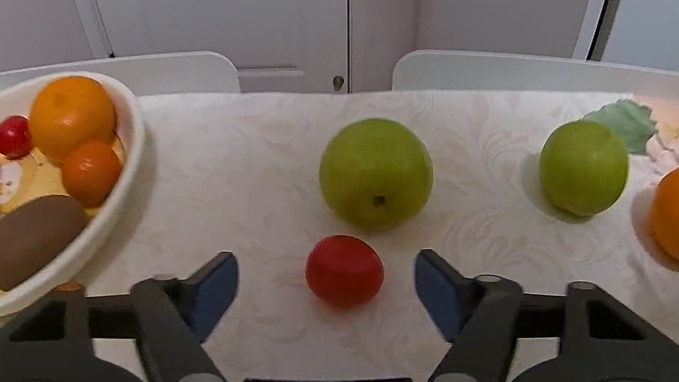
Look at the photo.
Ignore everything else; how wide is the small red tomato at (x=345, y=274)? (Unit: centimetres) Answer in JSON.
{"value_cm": 3.3}

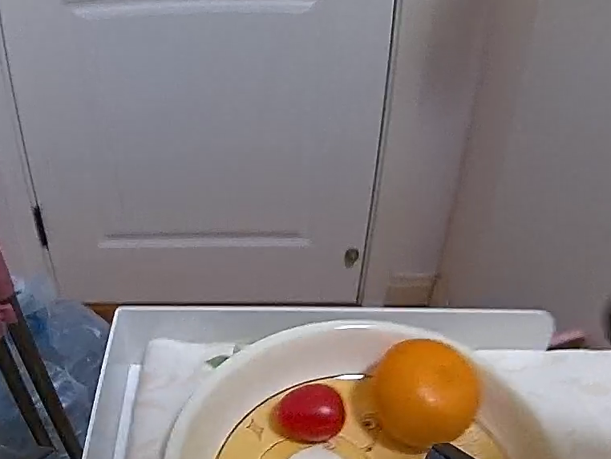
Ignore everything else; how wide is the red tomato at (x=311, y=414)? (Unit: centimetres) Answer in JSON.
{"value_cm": 3.5}

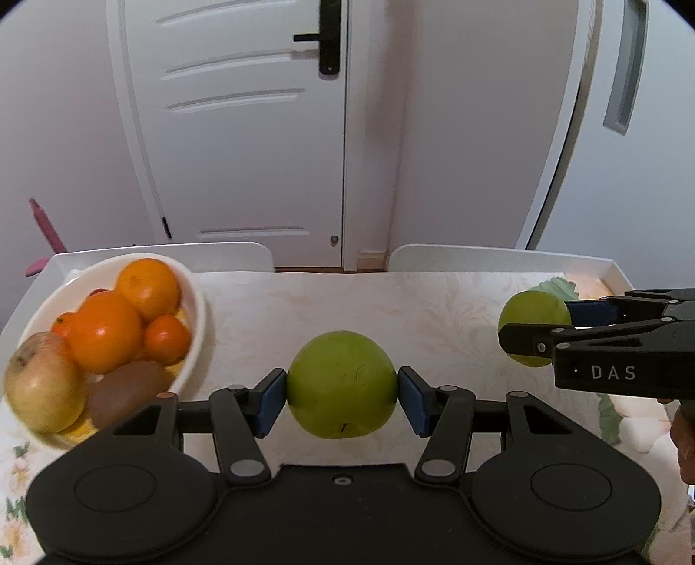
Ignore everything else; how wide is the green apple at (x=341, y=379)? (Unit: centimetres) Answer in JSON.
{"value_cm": 4.8}

